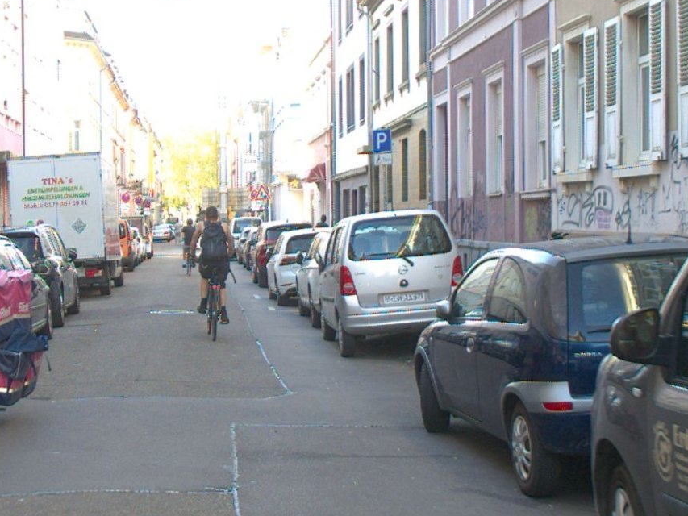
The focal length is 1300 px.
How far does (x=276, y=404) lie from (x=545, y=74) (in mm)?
11343

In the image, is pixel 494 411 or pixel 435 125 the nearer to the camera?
pixel 494 411

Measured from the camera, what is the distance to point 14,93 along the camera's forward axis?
150ft

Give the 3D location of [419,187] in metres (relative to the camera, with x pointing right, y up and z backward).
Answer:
(1.85, 1.67, -32.31)

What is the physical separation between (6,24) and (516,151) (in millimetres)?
25883

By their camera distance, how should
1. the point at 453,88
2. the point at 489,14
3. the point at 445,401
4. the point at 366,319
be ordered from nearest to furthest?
the point at 445,401 → the point at 366,319 → the point at 489,14 → the point at 453,88

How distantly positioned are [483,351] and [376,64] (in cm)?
3247

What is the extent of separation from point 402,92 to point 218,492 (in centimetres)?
2791

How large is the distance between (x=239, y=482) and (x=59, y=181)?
2262 centimetres

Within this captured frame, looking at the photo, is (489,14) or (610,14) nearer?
(610,14)

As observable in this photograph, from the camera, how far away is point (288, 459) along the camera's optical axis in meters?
8.72

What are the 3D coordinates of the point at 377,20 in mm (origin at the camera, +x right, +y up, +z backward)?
(1006, 6798, -39176)

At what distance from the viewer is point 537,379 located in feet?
25.1

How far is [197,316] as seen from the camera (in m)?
22.3

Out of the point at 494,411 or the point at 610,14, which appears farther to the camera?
the point at 610,14

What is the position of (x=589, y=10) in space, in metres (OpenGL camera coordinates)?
(3.42, 3.31, -18.50)

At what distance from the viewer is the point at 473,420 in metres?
9.05

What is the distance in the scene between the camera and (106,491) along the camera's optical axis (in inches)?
296

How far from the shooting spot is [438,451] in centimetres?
929

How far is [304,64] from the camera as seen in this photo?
64159 mm

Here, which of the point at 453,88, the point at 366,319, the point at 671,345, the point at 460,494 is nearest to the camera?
the point at 671,345

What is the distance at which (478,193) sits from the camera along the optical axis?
25.6 meters

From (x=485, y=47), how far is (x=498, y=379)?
678 inches
